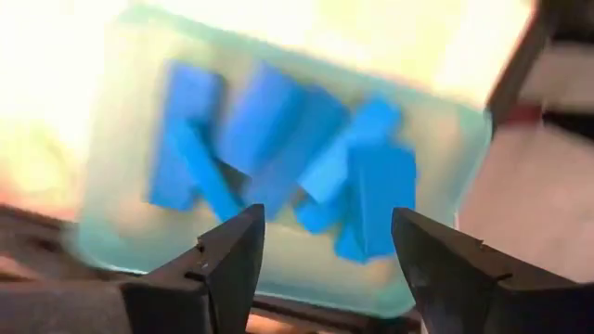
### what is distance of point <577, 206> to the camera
1.215 m

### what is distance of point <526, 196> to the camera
1.186 m

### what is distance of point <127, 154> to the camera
0.202 m

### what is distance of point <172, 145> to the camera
0.186 m

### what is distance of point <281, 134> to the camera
0.188 m

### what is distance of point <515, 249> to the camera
1.262 m

